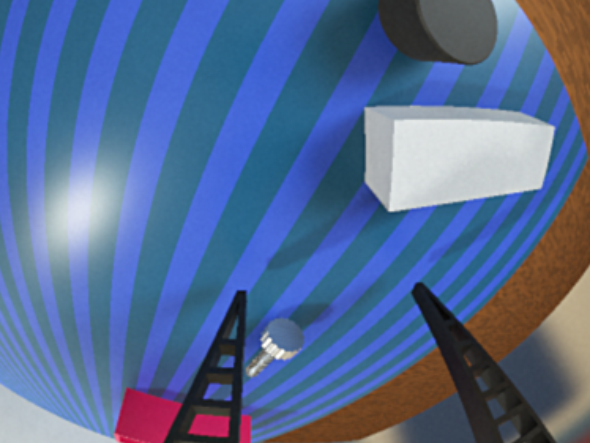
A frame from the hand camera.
Tell me how far into the scene the bin near (156, 418) sits, measured from the camera. Answer in a sentence.
Answer:
Looking through the camera, the bin near (156, 418) is about 8.0 inches away.
Looking at this photo, what's the depth of the cylinder near (439, 14)? Answer in a sentence.
Answer:
As far as I can tell, the cylinder near (439, 14) is 2.0 inches from the camera.
Guess how far the block near (451, 153) is from the lens. Answer in a sentence.
Answer:
Seen from the camera, the block near (451, 153) lies at a depth of 3.1 inches.
The bolt near (278, 342) is less than 10 inches from camera, true?
Answer:
yes
Determine the distance from the bolt near (278, 342) to the cylinder near (439, 14). Answer in a sentence.
Answer:
The real-world distance between the bolt near (278, 342) and the cylinder near (439, 14) is approximately 6.2 inches.
what depth is point (272, 267) at
Answer in a sentence.
Answer:
In this image, the depth of point (272, 267) is roughly 5.0 inches.
Estimate the real-world distance between point (366, 142) and the block near (451, 153). Answer in a sentence.
Answer:
From point (366, 142) to the block near (451, 153) it is 1.3 inches.
